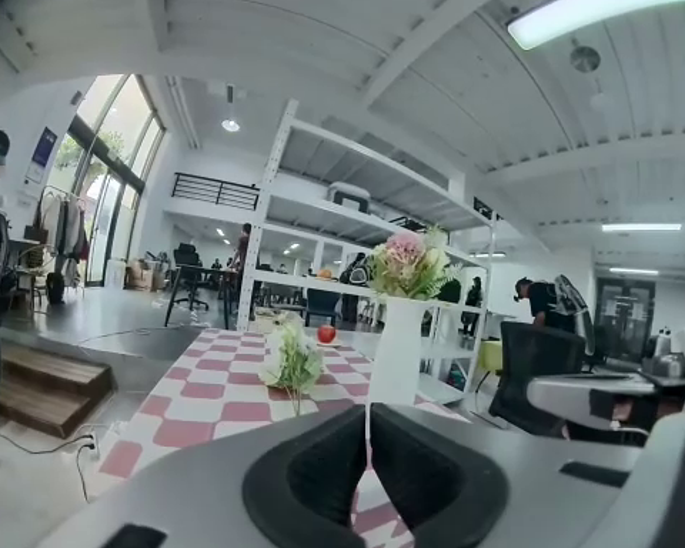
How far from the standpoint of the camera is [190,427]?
24.4 cm

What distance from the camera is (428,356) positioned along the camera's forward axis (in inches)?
60.38

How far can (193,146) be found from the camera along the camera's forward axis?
5507 millimetres

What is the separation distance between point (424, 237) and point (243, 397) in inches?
18.10

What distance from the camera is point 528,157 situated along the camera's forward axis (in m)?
1.96

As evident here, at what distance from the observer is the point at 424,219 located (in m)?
2.15

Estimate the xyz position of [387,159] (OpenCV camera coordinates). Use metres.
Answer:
(0.276, -0.754, 1.318)

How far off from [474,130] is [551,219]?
2755 mm

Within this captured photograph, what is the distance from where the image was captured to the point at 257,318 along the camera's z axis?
1013 millimetres

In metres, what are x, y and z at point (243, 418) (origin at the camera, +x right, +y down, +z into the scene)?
(-0.172, 0.235, 0.299)

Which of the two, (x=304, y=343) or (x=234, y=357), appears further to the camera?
(x=234, y=357)

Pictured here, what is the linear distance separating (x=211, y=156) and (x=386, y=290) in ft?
25.26

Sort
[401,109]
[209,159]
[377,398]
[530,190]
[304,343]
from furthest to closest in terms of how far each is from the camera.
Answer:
[209,159] > [530,190] > [401,109] > [304,343] > [377,398]

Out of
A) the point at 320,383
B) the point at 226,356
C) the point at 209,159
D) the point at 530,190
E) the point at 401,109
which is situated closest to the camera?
the point at 320,383

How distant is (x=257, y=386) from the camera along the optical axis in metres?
0.42

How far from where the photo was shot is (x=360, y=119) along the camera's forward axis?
1909 millimetres

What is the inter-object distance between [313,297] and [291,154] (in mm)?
1639

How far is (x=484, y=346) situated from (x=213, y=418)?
263.4cm

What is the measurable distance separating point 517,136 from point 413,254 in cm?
270.1

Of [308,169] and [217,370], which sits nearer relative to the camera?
[217,370]

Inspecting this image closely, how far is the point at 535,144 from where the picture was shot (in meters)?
1.71

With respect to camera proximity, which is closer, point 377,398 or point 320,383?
point 377,398

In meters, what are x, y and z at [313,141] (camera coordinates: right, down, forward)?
(-0.191, -0.816, 1.251)
